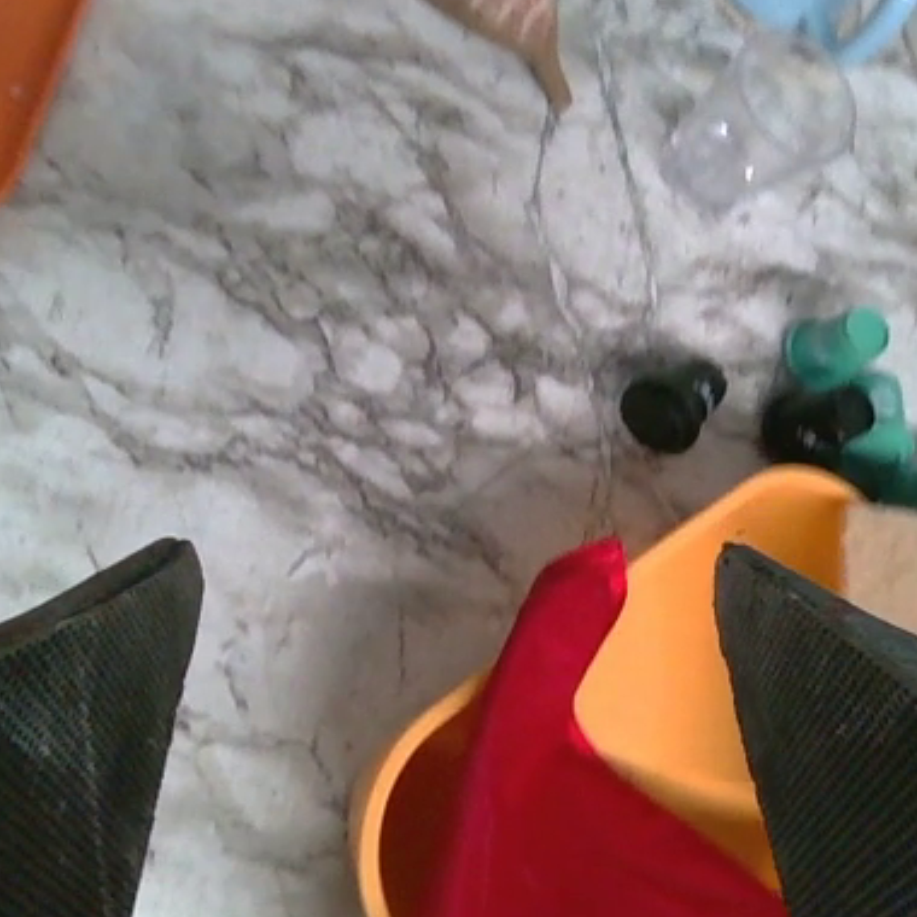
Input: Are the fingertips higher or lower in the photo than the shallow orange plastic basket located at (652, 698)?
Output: higher
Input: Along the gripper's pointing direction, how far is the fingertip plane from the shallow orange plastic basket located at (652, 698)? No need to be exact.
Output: 9 centimeters
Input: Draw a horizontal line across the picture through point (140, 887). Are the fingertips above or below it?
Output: above
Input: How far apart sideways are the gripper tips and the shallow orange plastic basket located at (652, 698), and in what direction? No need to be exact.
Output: 8 centimeters right
